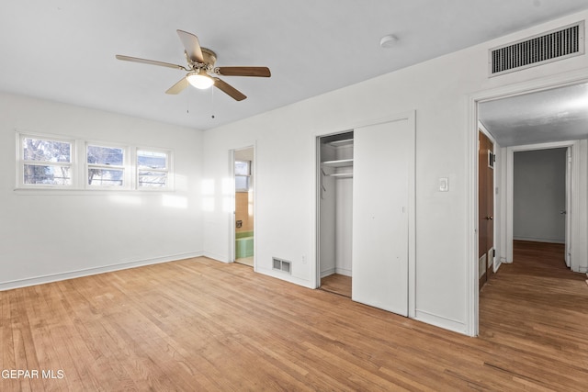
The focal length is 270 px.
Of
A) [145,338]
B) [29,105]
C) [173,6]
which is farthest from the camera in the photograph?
[29,105]

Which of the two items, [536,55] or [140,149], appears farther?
[140,149]

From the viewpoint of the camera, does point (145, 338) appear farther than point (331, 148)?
No

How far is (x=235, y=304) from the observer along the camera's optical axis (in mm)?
3287

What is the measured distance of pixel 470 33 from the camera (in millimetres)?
2314

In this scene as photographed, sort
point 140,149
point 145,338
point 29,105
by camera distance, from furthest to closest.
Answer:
point 140,149
point 29,105
point 145,338

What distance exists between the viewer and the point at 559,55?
2141 mm

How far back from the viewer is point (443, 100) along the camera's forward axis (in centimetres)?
270

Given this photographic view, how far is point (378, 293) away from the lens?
3.18 metres

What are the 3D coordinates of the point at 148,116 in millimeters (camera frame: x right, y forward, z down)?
(-2637, 4898, -1447)

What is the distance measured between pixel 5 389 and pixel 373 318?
3.01m

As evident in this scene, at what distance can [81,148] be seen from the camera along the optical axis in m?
4.44

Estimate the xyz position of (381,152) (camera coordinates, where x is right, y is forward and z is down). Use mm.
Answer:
(1027, 3166, -505)

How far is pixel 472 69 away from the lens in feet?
8.31

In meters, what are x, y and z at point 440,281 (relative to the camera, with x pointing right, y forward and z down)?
(1.47, 2.72, 0.86)

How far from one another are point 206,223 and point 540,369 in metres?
5.45

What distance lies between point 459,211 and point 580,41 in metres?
1.54

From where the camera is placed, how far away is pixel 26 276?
393cm

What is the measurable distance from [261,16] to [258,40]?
1.11ft

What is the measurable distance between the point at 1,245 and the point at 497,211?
26.3 ft

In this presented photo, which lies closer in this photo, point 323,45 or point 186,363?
point 186,363

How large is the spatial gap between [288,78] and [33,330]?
3.74 m

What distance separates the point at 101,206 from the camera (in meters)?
4.62
